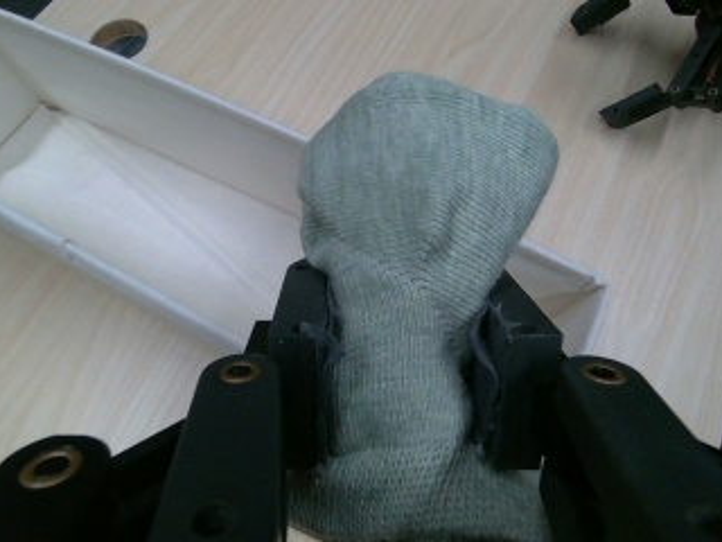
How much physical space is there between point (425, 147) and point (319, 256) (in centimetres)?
3.0

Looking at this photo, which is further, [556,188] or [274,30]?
[274,30]

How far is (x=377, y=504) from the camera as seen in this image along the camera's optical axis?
0.08 metres

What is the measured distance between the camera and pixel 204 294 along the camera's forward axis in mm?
314

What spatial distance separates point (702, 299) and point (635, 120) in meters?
0.13

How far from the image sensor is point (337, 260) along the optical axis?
0.315ft

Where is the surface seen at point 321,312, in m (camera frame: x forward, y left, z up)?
(0.086, 0.007, -0.007)

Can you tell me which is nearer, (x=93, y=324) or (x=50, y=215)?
(x=93, y=324)

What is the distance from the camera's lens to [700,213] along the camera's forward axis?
1.136 feet

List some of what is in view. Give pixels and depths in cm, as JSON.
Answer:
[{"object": "grey-green sock", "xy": [414, 281], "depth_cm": 9.1}]

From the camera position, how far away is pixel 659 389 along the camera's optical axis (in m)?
0.30

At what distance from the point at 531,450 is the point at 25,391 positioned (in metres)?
0.33

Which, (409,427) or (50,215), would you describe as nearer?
(409,427)

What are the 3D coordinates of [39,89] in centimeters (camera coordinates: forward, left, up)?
(35.4, 23.8, 13.4)

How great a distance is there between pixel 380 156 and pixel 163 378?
26.0 cm

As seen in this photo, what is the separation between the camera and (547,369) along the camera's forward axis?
80 millimetres

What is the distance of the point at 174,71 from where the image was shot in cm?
39.6

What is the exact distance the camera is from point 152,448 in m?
0.07
